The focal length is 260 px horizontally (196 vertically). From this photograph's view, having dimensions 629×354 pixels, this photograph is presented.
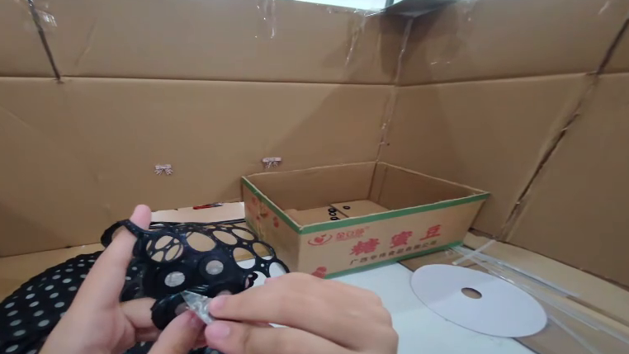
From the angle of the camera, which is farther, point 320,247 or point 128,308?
point 320,247

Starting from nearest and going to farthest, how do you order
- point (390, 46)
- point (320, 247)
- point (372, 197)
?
1. point (320, 247)
2. point (390, 46)
3. point (372, 197)

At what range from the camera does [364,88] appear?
0.677m

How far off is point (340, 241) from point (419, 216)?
160mm

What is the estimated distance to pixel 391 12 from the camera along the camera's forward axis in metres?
0.624

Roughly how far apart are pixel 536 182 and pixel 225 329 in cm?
59.2

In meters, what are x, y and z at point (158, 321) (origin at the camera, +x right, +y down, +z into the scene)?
(-0.078, 0.098, 0.114)

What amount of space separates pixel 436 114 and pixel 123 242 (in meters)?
0.679

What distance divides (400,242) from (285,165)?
33.2 cm

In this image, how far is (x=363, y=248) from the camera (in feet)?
1.579

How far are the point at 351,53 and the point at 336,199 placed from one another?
45.9 centimetres

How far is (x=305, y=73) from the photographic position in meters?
0.583

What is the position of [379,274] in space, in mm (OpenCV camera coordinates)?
(120, 251, 527)

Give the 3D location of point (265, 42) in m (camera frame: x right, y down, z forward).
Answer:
(-0.097, -0.334, 0.516)

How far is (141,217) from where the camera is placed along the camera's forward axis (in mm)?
128

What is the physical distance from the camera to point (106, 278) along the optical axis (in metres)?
0.102

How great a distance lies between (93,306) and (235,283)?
0.072 meters

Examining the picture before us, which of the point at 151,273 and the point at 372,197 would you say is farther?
the point at 372,197

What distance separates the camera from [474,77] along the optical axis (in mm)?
593

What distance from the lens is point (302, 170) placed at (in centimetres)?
68.5

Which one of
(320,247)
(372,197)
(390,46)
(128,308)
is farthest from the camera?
(372,197)

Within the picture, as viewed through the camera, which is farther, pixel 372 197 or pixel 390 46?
pixel 372 197

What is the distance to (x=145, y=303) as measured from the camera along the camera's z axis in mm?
115
